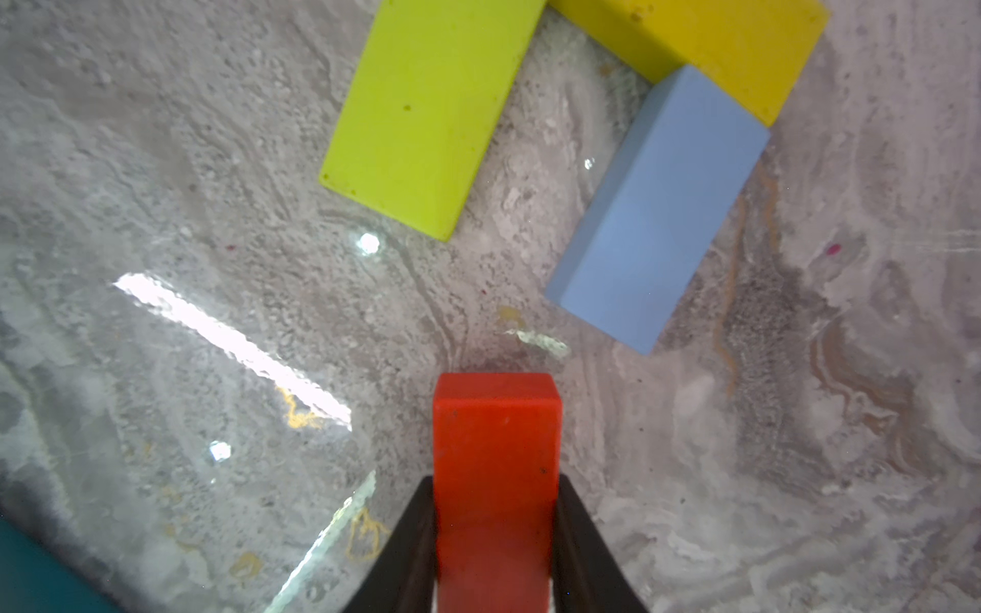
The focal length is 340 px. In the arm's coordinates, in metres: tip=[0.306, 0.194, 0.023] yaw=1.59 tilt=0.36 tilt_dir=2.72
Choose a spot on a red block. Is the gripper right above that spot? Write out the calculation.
Red block: at (496, 423)
Spot straight below the gripper: (493, 497)
Error right in the image ≈ -0.001 m
Error up in the image ≈ 0.028 m
Image right, in the arm's axes = (cos(yaw), sin(yaw)) = (cos(1.59), sin(1.59)) = (-0.019, 1.000)
Image up, in the arm's axes = (-sin(yaw), cos(yaw)) = (-1.000, -0.019)
Move = error right · image right + error up · image up = -0.001 · (-0.019, 1.000) + 0.028 · (-1.000, -0.019) = (-0.028, -0.002) m
New position = tip + move = (0.306, 0.194) + (-0.028, -0.002) = (0.278, 0.192) m
Distance to move = √((-0.028)² + (-0.002)²) = 0.028 m
Lined up (within 0.02 m)? 0.028 ≥ 0.02, so no
